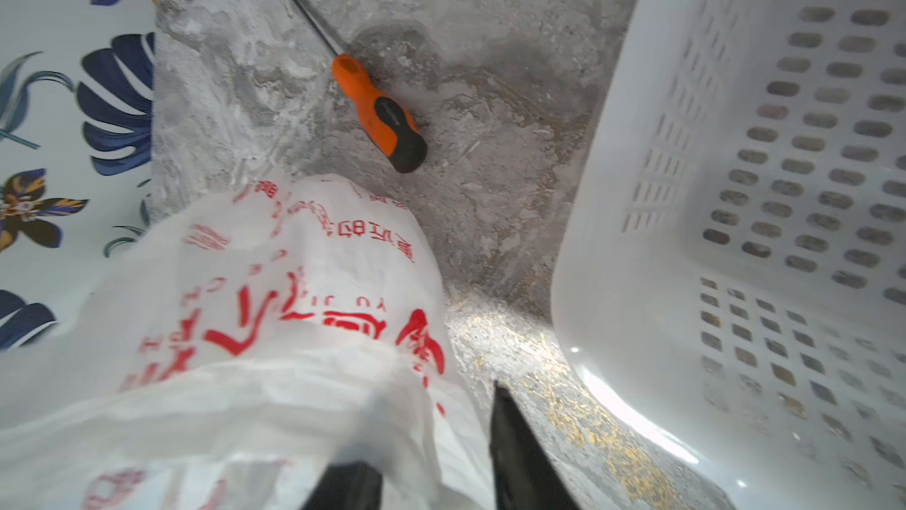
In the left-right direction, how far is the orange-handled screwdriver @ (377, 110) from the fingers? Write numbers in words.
Left: five centimetres
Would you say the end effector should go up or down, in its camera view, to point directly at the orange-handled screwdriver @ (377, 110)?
Up
